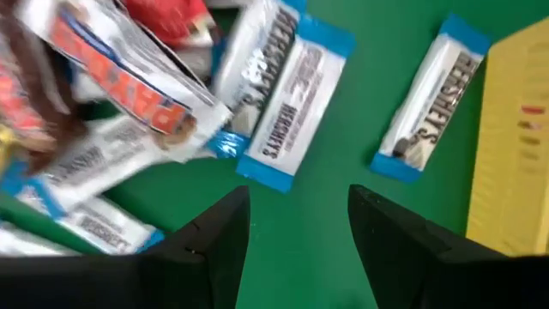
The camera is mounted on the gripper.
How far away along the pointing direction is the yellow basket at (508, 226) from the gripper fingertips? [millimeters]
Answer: 24 mm.
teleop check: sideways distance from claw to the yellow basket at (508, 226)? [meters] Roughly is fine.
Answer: 0.11 m right.
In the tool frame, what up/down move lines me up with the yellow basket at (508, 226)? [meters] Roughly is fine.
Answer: 0.03 m down.
